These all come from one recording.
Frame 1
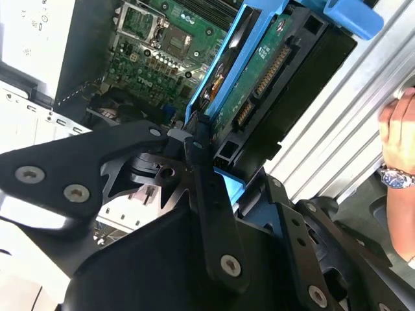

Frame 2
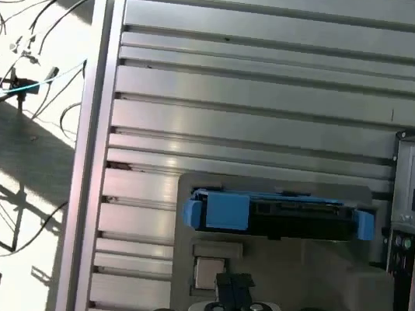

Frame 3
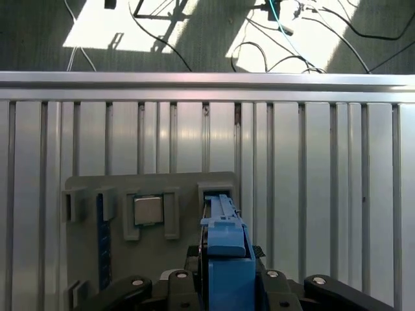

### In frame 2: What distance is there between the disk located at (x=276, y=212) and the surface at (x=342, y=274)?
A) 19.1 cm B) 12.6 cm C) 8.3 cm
C

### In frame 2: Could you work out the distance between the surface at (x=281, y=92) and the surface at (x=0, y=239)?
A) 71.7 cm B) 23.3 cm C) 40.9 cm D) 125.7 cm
D

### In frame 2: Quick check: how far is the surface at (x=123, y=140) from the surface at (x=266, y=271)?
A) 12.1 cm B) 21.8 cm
B

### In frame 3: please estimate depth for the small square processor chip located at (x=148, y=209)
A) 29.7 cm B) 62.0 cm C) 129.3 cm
A

